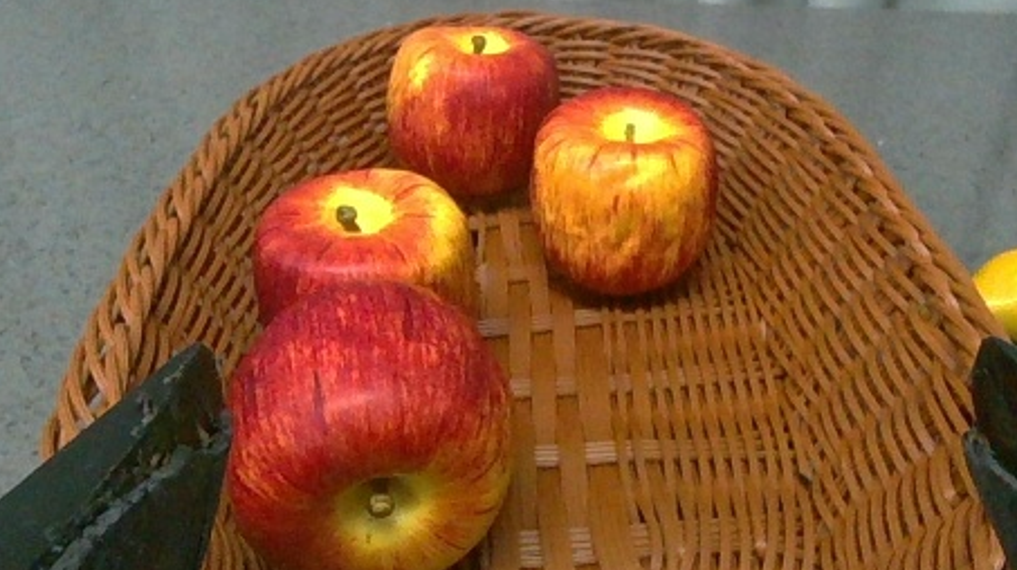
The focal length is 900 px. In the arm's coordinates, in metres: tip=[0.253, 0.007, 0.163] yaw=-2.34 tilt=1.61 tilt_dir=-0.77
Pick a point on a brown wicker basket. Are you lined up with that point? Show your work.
Brown wicker basket: at (838, 268)
Going straight down, the gripper lands: below the image
Gap right in the image ≈ 0.105 m
Gap up in the image ≈ 0.163 m
Image right, in the arm's axes = (cos(yaw), sin(yaw)) = (cos(-2.34), sin(-2.34)) = (-0.696, -0.718)
Image up, in the arm's axes = (-sin(yaw), cos(yaw)) = (0.718, -0.696)
Move = gap right · image right + gap up · image up = 0.105 · (-0.696, -0.718) + 0.163 · (0.718, -0.696) = (0.044, -0.189) m
Target = tip + move = (0.253, 0.007) + (0.044, -0.189) = (0.297, -0.182) m
Length of the move = √(0.044² + (-0.189)²) = 0.194 m
Lined up (within 0.02 m)? 0.194 ≥ 0.02, so no
